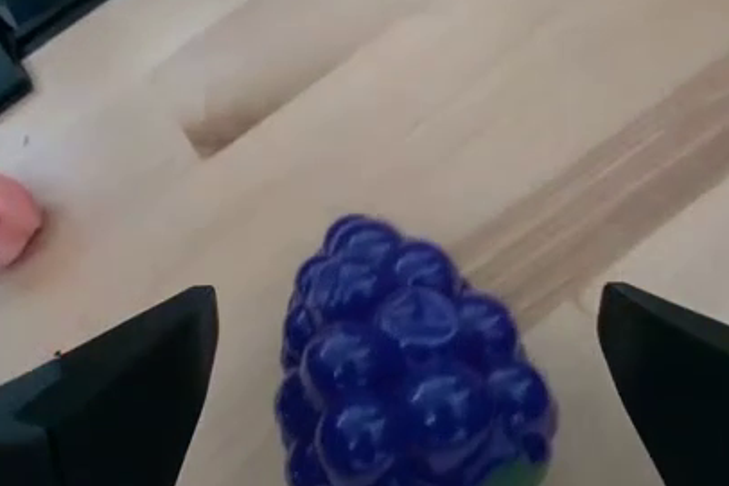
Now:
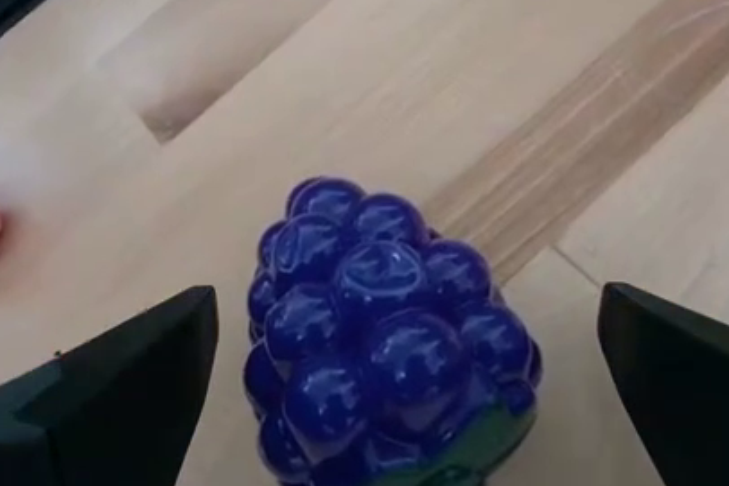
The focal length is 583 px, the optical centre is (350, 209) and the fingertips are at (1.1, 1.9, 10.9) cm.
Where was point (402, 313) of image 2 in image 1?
[435, 361]
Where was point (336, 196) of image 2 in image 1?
[376, 237]
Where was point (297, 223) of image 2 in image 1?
[339, 262]
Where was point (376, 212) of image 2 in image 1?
[413, 258]
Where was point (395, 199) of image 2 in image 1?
[433, 248]
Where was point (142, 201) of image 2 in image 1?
[180, 212]
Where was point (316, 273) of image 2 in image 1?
[356, 312]
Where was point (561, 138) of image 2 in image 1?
[594, 194]
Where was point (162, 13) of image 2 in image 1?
[216, 29]
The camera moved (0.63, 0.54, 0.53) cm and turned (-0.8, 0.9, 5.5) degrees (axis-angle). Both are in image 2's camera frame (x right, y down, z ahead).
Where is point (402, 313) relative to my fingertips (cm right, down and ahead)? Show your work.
In image 1: (435, 361)
Lens distortion: small
With the camera's turn undone = (435, 361) rotated by (0.8, -0.9, -5.5) degrees = (439, 344)
Parallax in x = 439 - 402 = 37 px
Pixels from centre = 439 - 350 = 89 px
Depth = (focal length * move right - pixels from centre * move ahead) / parallax = (583 * 0.63 - 89 * 0.53) / 37 = (367.29 - 47.17) / 37 = 320.12 / 37 = 8.7 cm
Right of the camera = (x - centre x) * depth / focal length = (402 - 350) * 8.7 / 583 = 0.8 cm
Down from the camera = (y - centre y) * depth / focal length = (313 - 209) * 8.7 / 583 = 1.6 cm
Offset = (right, down, depth) - fingertips = (0.8, 1.6, 8.7) - (1.1, 1.9, 10.9) = (-0.3, -0.3, -2.2) cm
Would closing now pinch that exact spot? maybe
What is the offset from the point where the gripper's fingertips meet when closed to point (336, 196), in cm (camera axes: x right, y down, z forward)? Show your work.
In image 1: (376, 237)
Lens distortion: small
With the camera's turn undone = (376, 237) rotated by (0.8, -0.9, -5.5) degrees = (369, 227)
Parallax in x = 369 - 336 = 33 px
Pixels from centre = 369 - 350 = 19 px
Depth = (focal length * move right - pixels from centre * move ahead) / parallax = (583 * 0.63 - 19 * 0.53) / 33 = (367.29 - 10.07) / 33 = 357.22 / 33 = 10.8 cm
Right of the camera = (x - centre x) * depth / focal length = (336 - 350) * 10.8 / 583 = -0.3 cm
Down from the camera = (y - centre y) * depth / focal length = (196 - 209) * 10.8 / 583 = -0.2 cm
Offset = (right, down, depth) - fingertips = (-0.3, -0.2, 10.8) - (1.1, 1.9, 10.9) = (-1.4, -2.1, -0.1) cm
Would closing now pinch that exact spot? no
